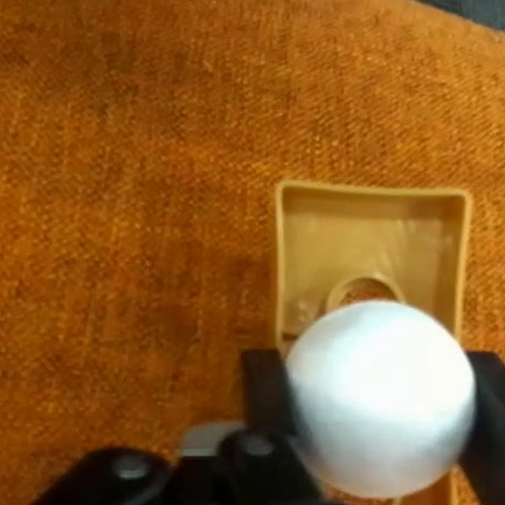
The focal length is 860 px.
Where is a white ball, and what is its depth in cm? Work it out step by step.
Position in the image: (375, 362)
Edges: (370, 302), (396, 496)
Apparent span = √((396 − 370)² + (496 − 302)²) = 196 px
Real span ≈ 3.4 cm
Distance from the camera = focal length × real span / apparent span = 860 × 3.4 / 196 = 14.9 cm
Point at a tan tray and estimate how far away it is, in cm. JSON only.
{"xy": [369, 243], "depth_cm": 18.9}
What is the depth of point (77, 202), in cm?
20.2
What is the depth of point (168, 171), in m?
0.21
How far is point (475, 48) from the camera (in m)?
0.27
